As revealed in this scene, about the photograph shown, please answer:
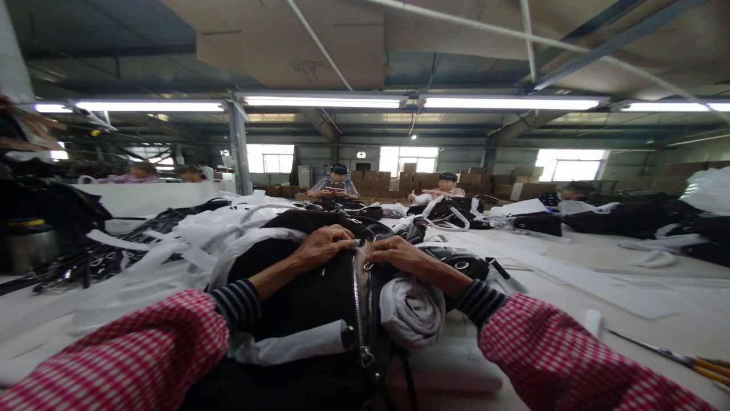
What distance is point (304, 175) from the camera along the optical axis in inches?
273.15

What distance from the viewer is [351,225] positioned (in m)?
0.395

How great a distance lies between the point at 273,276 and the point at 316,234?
3.93 inches

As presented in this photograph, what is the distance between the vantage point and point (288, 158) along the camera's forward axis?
25.740 feet

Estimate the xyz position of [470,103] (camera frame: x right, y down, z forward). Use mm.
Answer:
(768, -979, 1312)

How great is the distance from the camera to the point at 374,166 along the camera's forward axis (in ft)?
19.888

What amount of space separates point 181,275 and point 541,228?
1549 millimetres

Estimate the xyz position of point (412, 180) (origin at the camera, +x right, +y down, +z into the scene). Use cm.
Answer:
(154.9, -104.7, 592.0)

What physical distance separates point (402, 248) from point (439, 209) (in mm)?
1050

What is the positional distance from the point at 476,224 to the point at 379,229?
0.876 meters

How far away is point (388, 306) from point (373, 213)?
3.047ft

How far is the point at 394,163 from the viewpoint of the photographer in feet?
20.560

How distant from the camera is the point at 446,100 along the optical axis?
119.3 centimetres

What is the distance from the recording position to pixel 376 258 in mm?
299

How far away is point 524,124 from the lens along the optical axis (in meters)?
4.609

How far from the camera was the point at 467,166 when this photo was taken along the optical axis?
6.819 metres

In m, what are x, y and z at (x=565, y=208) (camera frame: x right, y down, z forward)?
(1.766, 0.052, 1.570)
